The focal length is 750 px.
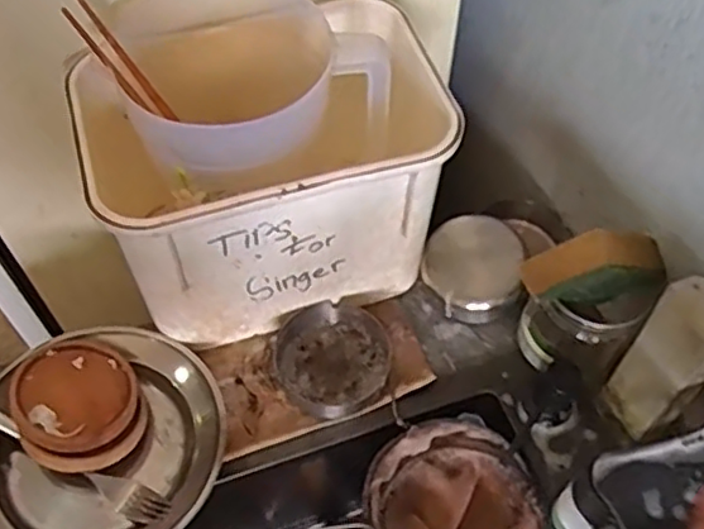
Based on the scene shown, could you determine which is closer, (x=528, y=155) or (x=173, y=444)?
(x=173, y=444)

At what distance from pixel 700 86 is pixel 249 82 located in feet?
1.147

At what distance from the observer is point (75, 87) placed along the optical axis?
58.0 cm

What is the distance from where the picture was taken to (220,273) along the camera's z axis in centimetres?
58.1

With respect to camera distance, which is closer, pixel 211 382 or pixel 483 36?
pixel 211 382

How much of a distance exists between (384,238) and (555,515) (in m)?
0.256

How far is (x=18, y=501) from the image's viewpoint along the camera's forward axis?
0.604 meters

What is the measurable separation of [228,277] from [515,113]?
352mm

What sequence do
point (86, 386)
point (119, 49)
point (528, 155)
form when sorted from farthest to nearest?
point (528, 155)
point (86, 386)
point (119, 49)

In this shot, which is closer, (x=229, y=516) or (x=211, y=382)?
(x=211, y=382)

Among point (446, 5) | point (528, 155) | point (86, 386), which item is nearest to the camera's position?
point (86, 386)

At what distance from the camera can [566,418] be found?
64.6cm

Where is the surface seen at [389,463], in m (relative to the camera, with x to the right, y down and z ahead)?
(0.031, 0.163, 0.611)

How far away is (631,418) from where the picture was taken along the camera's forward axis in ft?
2.073

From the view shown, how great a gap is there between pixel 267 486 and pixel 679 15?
1.999ft

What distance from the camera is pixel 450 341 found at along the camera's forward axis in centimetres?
69.6

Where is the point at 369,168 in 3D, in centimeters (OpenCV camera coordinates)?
(1.3, -6.8, 53.3)

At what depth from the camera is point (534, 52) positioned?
2.307 feet

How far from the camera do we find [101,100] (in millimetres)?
598

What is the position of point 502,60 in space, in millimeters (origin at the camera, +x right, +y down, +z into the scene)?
(151, -205, 756)

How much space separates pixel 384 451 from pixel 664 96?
0.347 m

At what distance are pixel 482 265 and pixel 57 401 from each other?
382mm
